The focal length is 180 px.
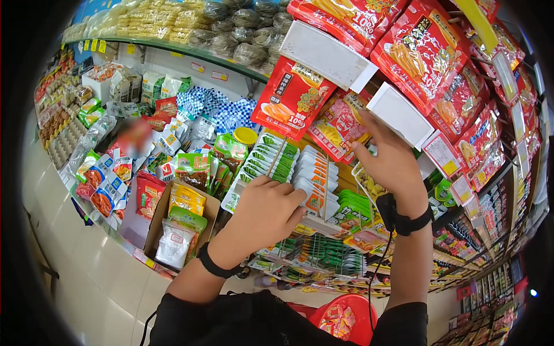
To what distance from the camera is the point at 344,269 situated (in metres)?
0.66

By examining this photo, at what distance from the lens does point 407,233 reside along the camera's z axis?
223 millimetres

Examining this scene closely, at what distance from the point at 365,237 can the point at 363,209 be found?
121 millimetres

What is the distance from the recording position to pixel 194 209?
0.51 meters

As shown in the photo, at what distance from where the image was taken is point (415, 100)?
0.17 metres

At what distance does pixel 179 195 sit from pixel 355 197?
1.768 ft

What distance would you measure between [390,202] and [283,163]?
0.852 feet

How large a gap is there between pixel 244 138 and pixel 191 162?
233 millimetres

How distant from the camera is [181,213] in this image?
481 millimetres

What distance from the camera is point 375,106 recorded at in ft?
0.56

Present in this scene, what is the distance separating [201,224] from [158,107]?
0.76 m

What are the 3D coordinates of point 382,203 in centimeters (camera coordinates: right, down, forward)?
(16.3, 5.2, 28.5)

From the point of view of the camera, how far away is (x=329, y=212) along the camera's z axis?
42.4 cm

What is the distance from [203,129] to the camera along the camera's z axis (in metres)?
0.78

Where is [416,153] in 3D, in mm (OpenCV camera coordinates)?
(229, -38, 266)

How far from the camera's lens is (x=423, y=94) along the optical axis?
0.17 meters

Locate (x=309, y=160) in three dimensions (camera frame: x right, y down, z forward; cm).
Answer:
(5.0, -3.8, 47.7)
